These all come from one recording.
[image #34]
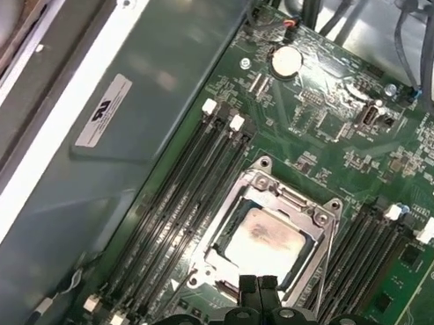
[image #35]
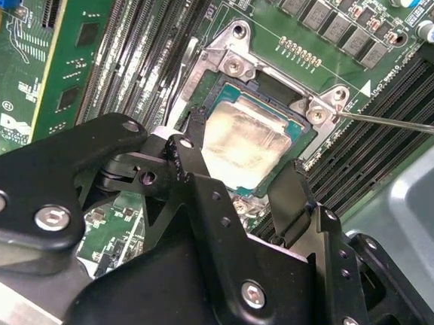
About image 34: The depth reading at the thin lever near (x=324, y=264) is 0.230 m.
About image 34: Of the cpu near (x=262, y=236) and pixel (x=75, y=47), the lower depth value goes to pixel (x=75, y=47).
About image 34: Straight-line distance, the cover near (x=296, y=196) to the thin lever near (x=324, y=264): 0.049 m.
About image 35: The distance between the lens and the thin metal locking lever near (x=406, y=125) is 0.106 m.
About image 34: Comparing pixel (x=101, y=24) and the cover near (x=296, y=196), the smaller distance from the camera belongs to pixel (x=101, y=24).
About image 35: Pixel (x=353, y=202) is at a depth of 0.177 m.
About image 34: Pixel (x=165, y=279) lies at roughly 0.238 m from the camera.
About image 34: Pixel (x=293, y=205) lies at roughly 0.229 m from the camera.
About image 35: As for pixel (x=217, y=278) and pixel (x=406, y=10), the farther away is pixel (x=406, y=10).
